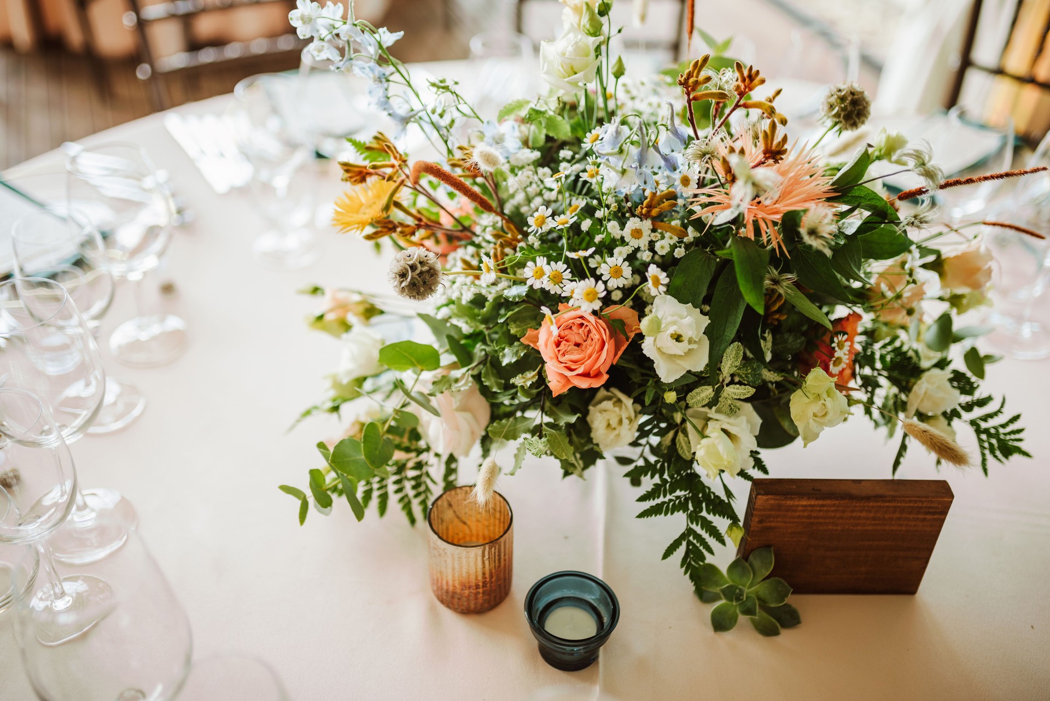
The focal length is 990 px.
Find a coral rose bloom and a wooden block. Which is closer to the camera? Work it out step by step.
Coral rose bloom: pixel (581, 346), depth: about 58.7 cm
Wooden block: pixel (846, 532), depth: about 65.6 cm
Comparison: 58.7 < 65.6
Closer: coral rose bloom
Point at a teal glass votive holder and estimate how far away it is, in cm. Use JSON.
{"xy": [571, 618], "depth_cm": 64.3}
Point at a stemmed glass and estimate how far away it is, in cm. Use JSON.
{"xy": [129, 239], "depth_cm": 84.7}
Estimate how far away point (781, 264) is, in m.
0.61
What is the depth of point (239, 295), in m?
0.94
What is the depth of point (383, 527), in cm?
72.9
